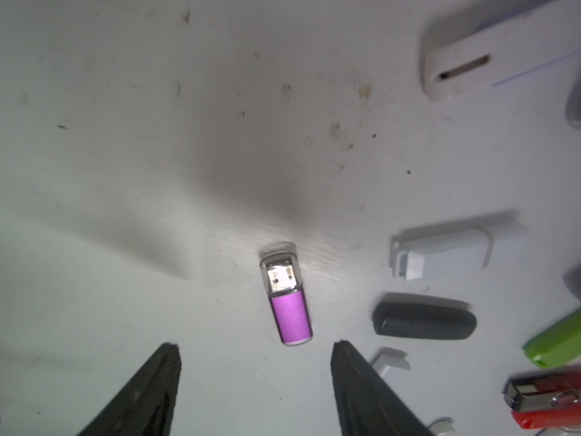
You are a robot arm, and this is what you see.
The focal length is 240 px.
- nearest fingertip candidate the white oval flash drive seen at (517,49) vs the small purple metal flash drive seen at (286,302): small purple metal flash drive
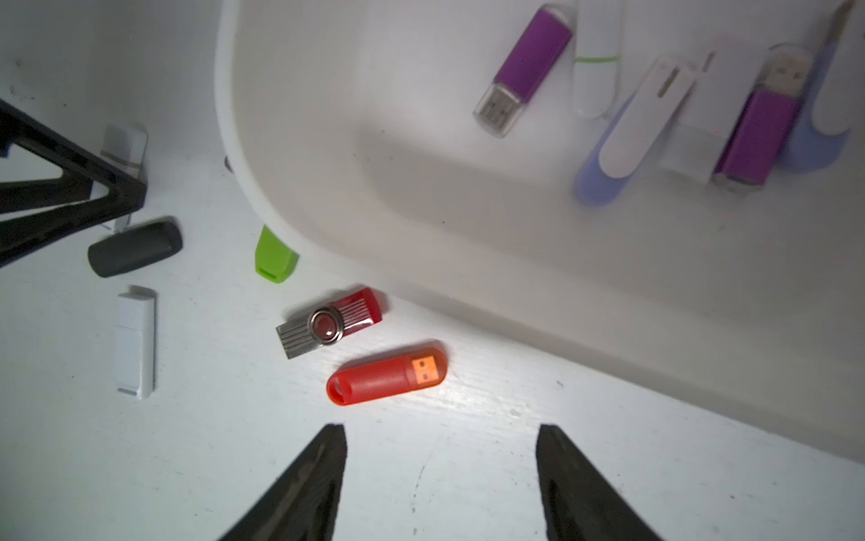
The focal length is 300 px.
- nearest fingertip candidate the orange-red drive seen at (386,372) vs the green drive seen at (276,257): orange-red drive
